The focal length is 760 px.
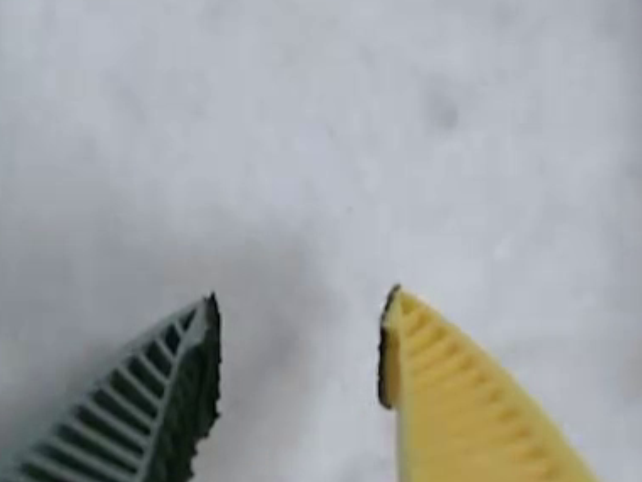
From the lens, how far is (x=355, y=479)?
151 mm

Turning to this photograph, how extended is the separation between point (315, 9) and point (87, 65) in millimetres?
49

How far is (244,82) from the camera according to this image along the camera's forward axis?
15.3cm

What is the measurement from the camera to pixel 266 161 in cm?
15.3

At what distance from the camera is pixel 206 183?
15.2 cm

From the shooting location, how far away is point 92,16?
15.2 centimetres

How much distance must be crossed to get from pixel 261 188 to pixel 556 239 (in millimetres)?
60

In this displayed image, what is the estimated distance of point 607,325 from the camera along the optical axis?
156 mm

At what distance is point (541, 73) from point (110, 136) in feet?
0.294

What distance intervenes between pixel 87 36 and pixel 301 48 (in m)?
0.044

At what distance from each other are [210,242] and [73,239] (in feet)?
0.089

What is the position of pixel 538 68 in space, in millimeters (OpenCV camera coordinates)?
(45, -36, 160)

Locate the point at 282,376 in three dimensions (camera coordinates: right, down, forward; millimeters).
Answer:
(-7, 26, 151)

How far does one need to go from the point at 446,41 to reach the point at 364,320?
6.0cm

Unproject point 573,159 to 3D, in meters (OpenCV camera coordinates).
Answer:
(0.052, -0.017, 0.160)

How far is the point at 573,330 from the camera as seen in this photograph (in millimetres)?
156

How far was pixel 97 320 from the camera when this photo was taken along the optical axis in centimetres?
14.8

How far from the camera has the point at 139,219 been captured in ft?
0.493
